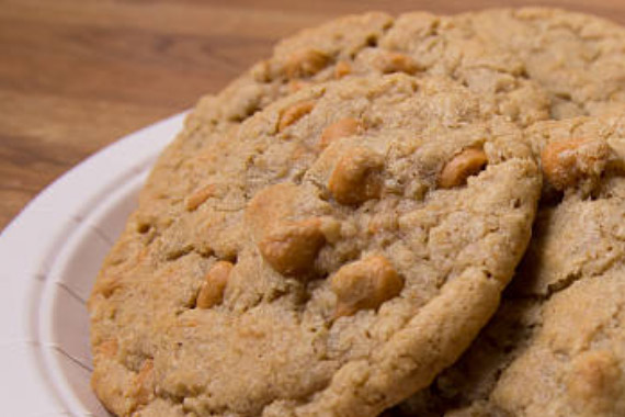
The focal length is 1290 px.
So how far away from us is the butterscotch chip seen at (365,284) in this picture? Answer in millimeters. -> 219mm
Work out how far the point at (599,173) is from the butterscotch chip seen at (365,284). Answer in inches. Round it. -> 2in
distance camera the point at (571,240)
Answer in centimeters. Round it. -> 22cm
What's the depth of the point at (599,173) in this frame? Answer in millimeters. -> 225mm
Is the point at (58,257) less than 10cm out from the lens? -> no
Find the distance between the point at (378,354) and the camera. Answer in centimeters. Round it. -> 21cm
